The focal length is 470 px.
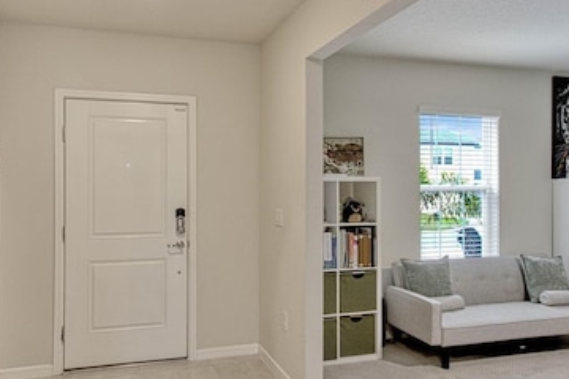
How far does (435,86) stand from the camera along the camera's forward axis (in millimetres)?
4635

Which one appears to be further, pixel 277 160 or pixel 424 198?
pixel 424 198

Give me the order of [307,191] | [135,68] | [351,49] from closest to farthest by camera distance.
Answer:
1. [307,191]
2. [135,68]
3. [351,49]

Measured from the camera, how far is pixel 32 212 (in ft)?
10.8

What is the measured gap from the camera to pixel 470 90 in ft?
15.6

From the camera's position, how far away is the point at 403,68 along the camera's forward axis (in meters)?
4.53

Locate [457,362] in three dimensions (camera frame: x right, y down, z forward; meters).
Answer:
(1.34, 1.35, 3.78)

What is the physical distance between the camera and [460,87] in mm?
4733

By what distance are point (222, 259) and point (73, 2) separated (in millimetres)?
2117

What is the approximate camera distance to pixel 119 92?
350 centimetres

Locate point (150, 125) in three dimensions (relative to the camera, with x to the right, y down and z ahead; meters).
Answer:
(-1.04, -0.49, 3.59)

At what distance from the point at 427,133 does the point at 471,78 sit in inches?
29.2

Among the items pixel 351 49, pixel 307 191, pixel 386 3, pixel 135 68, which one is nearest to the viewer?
pixel 386 3

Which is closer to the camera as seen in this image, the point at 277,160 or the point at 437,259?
the point at 277,160

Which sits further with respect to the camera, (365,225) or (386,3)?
(365,225)

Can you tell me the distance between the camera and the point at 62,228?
3358 mm

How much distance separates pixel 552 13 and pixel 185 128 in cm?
275

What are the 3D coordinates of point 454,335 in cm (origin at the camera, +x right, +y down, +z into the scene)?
(127, 110, 362)

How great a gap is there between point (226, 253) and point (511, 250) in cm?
297

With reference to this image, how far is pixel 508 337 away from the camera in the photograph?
3832mm

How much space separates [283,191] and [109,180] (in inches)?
52.2

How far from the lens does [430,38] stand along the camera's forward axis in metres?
3.89

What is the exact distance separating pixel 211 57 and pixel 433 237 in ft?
8.89
